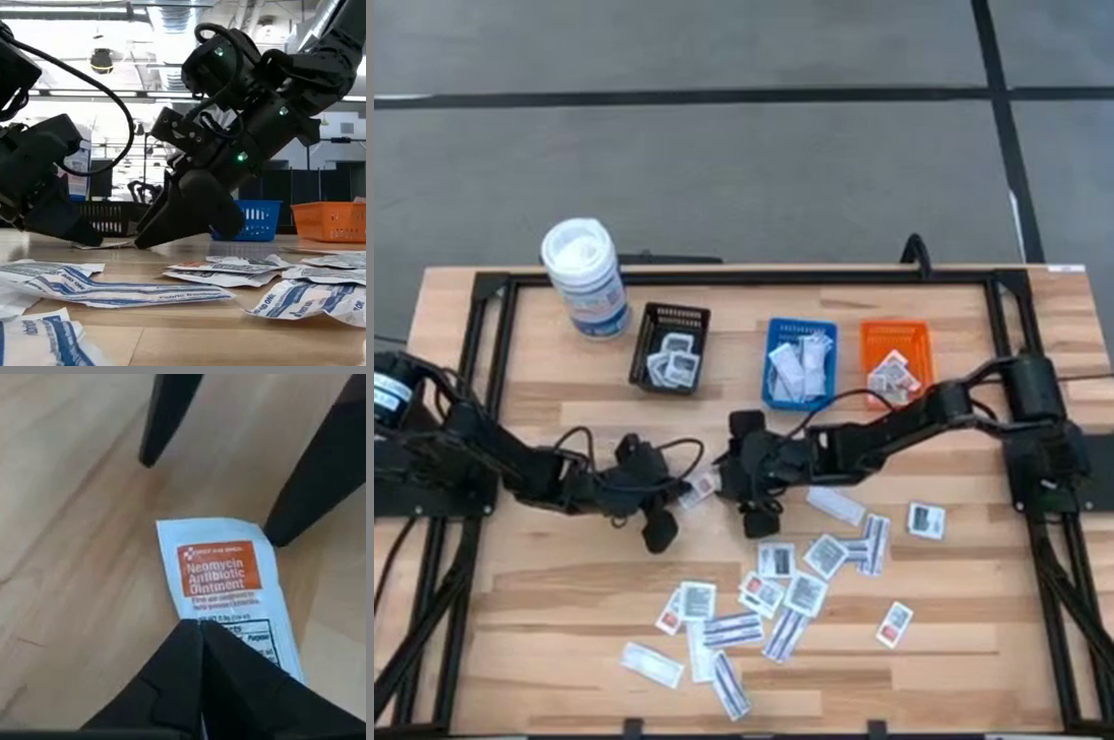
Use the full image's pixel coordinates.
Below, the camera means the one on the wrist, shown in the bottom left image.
Question: Check: the ointment packet at [222, 584] nearer than 20 centimeters to camera?
Answer: Yes.

Question: From where the camera stands, is the point at [165, 665] or the point at [154, 562] closer?
Answer: The point at [165, 665], it seems.

Question: What distance is the point at [363, 657] from the camera at?
Answer: 11.1 centimeters.

Question: distance the point at [154, 562] and the point at [165, 665]
Answer: 3.8 centimeters or so.

